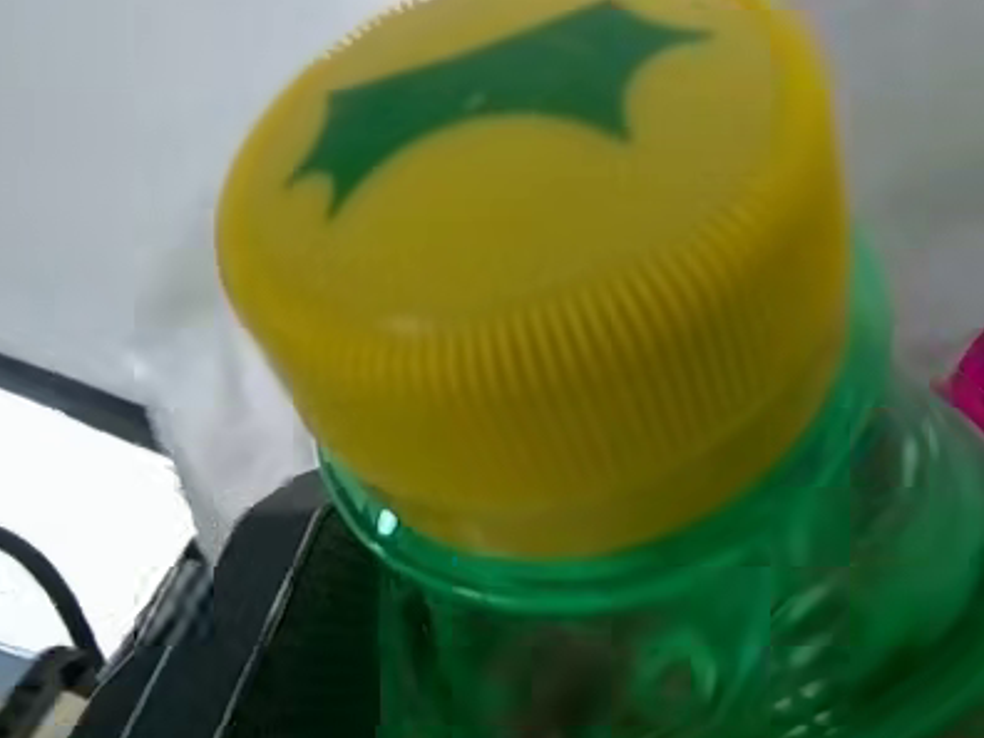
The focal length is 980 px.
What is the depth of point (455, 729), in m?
0.07
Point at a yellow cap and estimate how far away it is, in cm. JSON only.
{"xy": [537, 224], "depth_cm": 5.7}
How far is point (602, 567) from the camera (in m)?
0.06
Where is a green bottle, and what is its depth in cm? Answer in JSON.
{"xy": [806, 721], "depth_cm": 6.7}
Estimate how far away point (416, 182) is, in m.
0.06
